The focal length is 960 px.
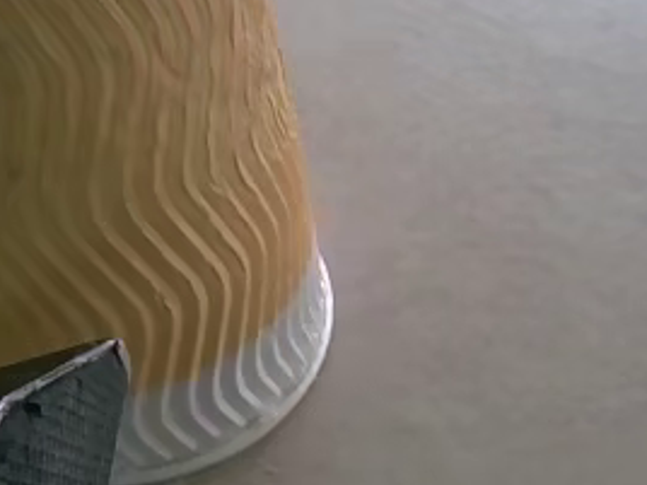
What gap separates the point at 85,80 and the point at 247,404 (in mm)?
60

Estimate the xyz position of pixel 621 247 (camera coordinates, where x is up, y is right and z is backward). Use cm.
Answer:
(-0.1, 6.0, -18.7)

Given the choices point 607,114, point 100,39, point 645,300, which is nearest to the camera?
point 100,39

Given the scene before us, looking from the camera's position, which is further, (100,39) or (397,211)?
(397,211)

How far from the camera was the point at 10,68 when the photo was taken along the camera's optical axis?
4.37 inches

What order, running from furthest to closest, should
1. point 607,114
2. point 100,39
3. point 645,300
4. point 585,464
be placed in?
point 607,114
point 645,300
point 585,464
point 100,39

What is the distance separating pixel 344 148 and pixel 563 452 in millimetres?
89

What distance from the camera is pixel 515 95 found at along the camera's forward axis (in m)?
0.226

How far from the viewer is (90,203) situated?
12.2 cm

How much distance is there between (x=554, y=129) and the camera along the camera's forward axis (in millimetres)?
216

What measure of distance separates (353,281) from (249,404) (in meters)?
0.040

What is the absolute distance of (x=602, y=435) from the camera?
154 mm

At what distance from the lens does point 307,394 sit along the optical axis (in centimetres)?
16.2

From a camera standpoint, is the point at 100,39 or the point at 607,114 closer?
the point at 100,39

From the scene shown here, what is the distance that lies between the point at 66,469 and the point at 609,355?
0.109 m

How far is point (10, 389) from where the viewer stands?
81 millimetres

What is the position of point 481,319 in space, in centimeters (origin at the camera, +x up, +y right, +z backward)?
(-1.4, 2.9, -17.3)

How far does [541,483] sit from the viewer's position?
0.147m

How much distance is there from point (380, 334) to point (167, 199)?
0.059 meters

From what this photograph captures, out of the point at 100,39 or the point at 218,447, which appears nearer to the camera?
the point at 100,39

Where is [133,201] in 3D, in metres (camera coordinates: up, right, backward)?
(0.005, -0.024, -0.124)

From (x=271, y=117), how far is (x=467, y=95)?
9.8 cm

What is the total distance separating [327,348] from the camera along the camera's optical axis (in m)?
0.169
